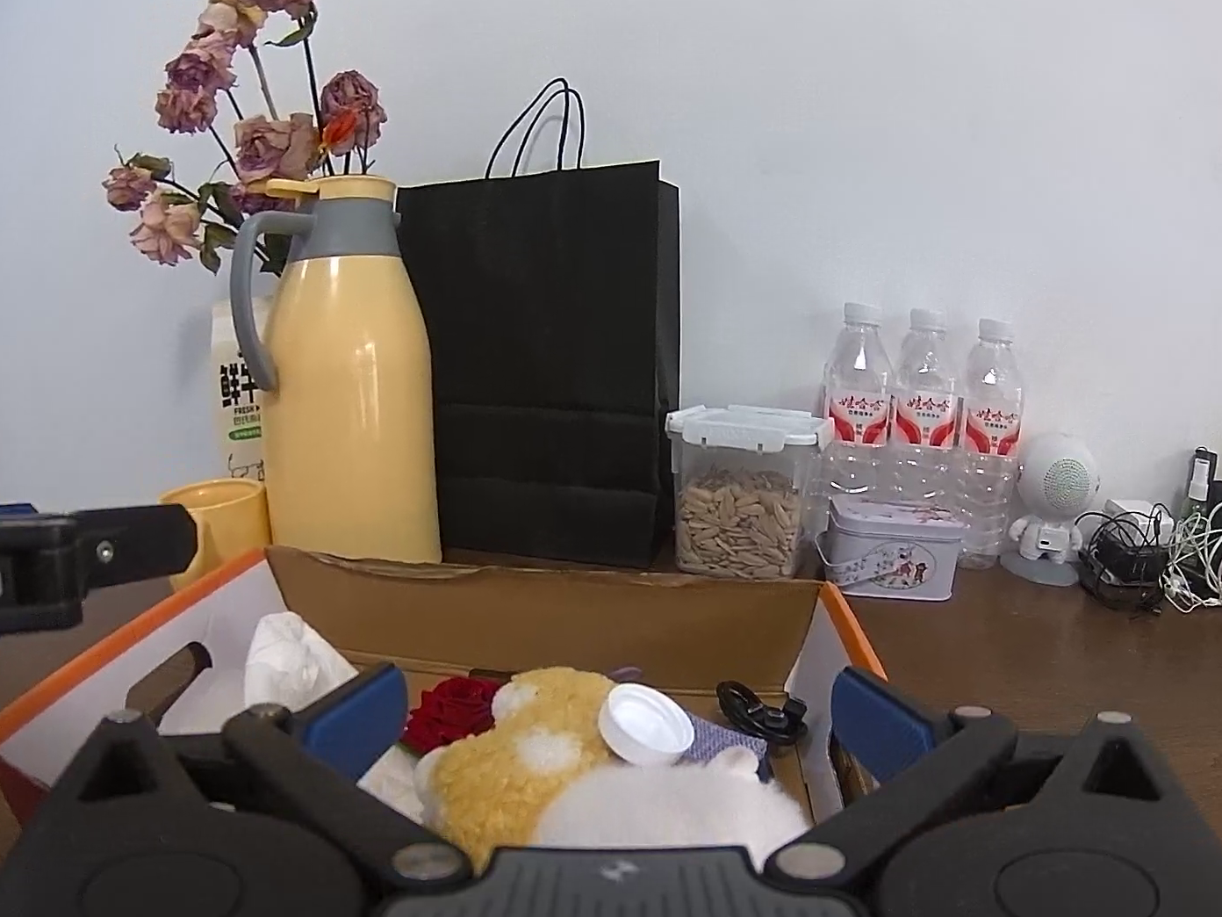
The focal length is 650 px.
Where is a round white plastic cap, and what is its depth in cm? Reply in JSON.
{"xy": [643, 724], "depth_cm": 19.3}
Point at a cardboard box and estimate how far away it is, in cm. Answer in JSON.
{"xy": [691, 632], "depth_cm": 33.7}
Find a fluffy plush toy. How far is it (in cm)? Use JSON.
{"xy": [486, 787], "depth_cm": 17.3}
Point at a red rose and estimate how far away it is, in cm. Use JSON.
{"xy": [452, 711], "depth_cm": 25.9}
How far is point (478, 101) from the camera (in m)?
0.569
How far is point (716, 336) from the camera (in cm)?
58.9
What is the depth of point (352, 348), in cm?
41.5
